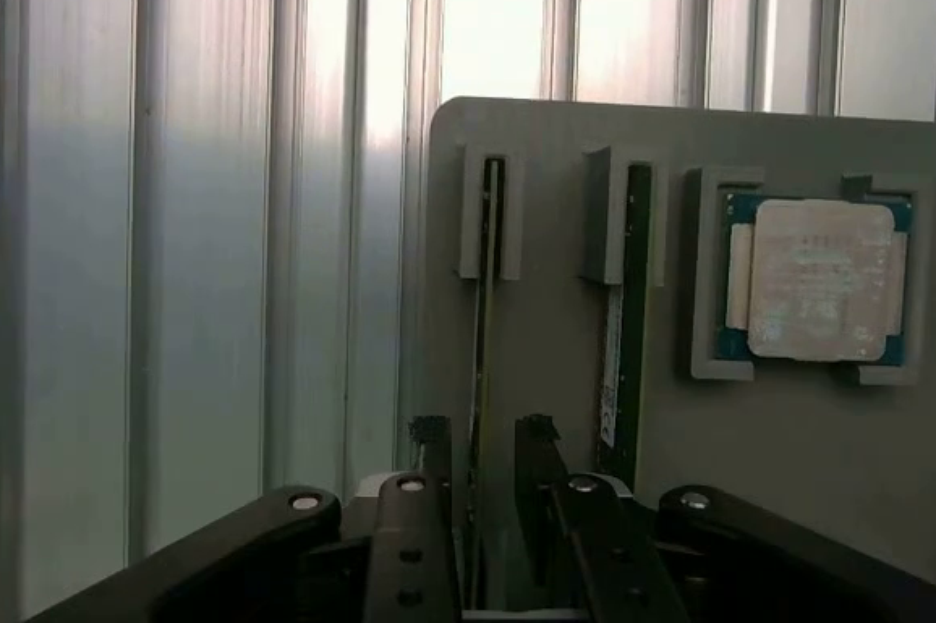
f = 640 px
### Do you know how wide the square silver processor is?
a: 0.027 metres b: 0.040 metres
b: 0.040 metres

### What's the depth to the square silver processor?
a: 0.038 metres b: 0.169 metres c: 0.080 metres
b: 0.169 metres

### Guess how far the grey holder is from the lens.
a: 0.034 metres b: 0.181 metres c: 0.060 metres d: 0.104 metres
b: 0.181 metres

